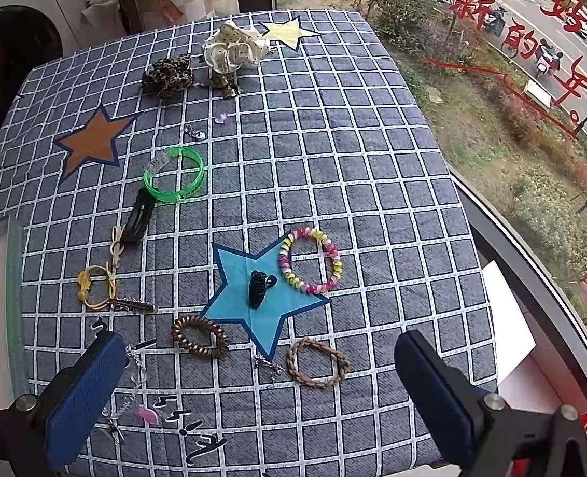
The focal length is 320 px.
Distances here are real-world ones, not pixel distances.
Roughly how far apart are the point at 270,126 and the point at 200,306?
0.252 metres

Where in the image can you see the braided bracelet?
[318, 363]

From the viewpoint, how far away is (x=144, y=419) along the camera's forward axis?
0.879 feet

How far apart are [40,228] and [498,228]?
3.500 ft

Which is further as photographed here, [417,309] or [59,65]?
[59,65]

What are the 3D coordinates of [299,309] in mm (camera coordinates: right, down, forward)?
(7, 73, 324)

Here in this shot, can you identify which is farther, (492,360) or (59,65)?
(59,65)

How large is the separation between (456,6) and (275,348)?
2.560 ft

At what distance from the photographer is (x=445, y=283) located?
0.339 metres

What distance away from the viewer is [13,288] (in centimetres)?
29.0

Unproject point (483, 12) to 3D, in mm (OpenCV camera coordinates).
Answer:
(429, -484, 469)

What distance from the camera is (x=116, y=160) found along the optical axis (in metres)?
0.387

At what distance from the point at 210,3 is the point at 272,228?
0.750 m

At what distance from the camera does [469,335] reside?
1.037 feet

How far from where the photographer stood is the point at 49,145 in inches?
15.70

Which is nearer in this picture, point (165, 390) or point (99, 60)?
point (165, 390)

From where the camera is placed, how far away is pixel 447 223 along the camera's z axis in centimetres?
36.8

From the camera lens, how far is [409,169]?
1.303 ft
